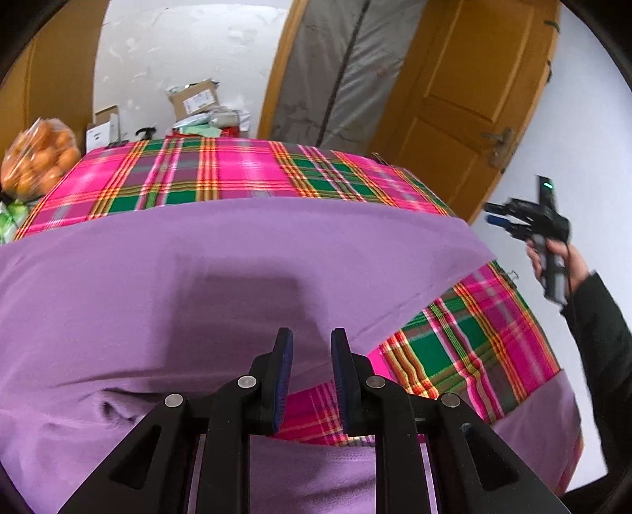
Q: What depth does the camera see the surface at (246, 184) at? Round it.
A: 30 cm
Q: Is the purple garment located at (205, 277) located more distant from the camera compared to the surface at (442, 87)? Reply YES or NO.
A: NO
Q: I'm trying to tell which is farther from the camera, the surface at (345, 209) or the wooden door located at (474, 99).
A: the wooden door located at (474, 99)
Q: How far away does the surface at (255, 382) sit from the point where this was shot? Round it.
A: 8 cm
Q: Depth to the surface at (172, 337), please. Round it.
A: 13 cm
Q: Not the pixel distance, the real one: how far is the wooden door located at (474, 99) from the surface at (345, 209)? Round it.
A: 105 cm
